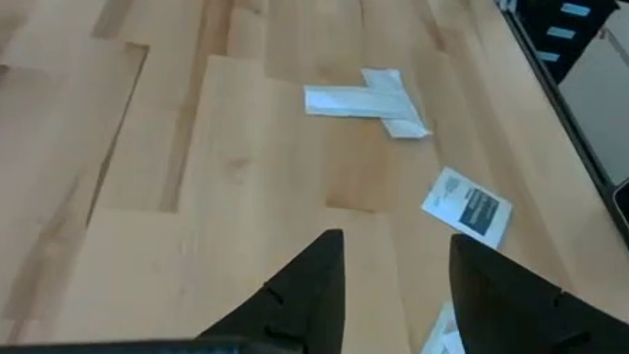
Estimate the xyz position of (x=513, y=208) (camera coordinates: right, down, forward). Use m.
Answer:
(0.146, 0.023, 0.320)

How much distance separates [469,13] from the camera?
50.5cm

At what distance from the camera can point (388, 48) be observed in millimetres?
426

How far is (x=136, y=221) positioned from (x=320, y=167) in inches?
4.66

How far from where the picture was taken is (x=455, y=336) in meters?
0.25

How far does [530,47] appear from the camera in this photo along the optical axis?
1.586ft

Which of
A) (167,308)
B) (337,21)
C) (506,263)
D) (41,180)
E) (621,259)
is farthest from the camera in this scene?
(337,21)

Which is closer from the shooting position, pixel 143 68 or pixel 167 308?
pixel 167 308

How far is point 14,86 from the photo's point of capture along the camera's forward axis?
1.030 ft

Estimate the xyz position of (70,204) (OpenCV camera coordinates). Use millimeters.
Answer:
(-134, 15, 266)

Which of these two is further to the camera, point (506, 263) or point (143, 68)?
point (143, 68)

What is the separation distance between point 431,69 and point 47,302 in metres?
0.34

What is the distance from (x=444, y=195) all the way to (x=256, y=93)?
16.0 cm

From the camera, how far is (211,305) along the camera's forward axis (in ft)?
0.79

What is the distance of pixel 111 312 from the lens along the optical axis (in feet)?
0.76

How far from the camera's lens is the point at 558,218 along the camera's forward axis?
0.32 meters

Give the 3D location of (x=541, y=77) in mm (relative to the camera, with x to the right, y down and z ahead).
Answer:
(234, -102, 446)

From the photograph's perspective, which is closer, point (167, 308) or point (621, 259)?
point (167, 308)

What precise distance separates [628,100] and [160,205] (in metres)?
2.49

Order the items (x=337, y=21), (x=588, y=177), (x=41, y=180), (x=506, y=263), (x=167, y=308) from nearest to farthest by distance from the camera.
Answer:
(x=506, y=263), (x=167, y=308), (x=41, y=180), (x=588, y=177), (x=337, y=21)

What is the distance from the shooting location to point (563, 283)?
0.29 metres

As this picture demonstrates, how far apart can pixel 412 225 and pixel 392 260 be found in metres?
0.03

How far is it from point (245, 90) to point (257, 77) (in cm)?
1.8
